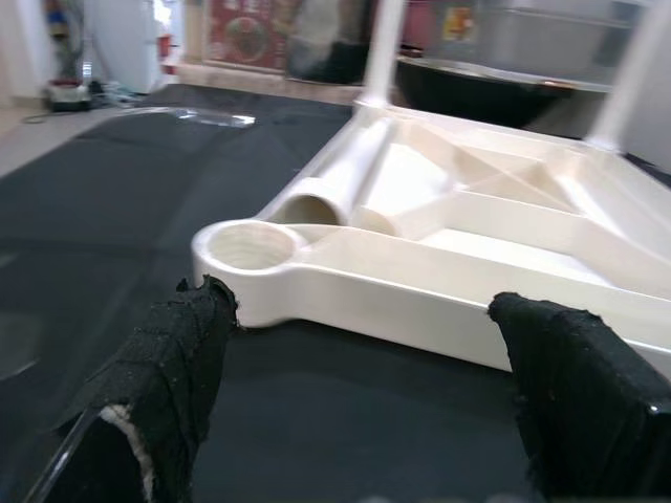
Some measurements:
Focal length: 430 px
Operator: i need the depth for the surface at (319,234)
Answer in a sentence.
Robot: As far as I can tell, the surface at (319,234) is 0.249 m from the camera.
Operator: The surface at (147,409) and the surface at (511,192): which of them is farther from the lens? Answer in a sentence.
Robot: Of the surface at (147,409) and the surface at (511,192), the camera is farther from the surface at (511,192).
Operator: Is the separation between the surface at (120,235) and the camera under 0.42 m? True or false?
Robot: True
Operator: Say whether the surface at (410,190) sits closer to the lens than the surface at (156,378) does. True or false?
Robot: False
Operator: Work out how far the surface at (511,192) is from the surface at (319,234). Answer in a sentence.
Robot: From the surface at (511,192) to the surface at (319,234) it is 0.248 m.
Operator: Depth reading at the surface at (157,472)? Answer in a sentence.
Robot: Seen from the camera, the surface at (157,472) lies at a depth of 0.064 m.
